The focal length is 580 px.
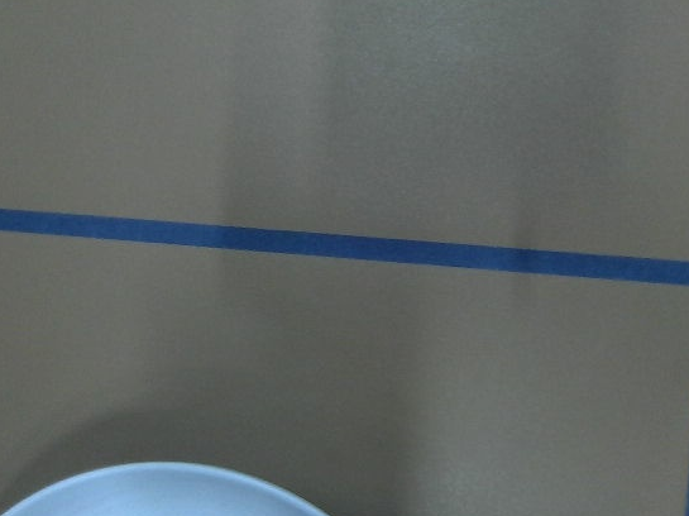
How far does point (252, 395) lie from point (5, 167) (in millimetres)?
149

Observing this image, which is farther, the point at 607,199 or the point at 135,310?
the point at 135,310

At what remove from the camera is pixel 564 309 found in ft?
0.789

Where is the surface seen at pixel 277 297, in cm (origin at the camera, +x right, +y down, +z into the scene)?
(-2.9, 1.7, 25.2)

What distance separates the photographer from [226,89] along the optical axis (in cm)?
25.3

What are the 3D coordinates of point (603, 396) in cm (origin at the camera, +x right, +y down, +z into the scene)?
(10.8, 5.8, 24.0)

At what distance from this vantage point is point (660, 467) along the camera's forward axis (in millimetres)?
238

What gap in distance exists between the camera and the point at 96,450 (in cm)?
26.2

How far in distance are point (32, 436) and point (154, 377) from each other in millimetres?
64

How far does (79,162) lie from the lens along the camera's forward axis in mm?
259

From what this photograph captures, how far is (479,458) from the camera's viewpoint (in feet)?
0.805

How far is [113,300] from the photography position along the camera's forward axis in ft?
0.851

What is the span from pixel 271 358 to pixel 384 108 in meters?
0.117

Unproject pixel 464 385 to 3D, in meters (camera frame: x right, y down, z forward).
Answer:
(0.051, 0.054, 0.245)

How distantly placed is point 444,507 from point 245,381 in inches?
3.97

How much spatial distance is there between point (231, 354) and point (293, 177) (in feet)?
0.266

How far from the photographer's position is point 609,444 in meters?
0.240

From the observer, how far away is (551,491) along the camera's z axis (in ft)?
0.796

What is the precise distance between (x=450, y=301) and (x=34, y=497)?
0.607 feet
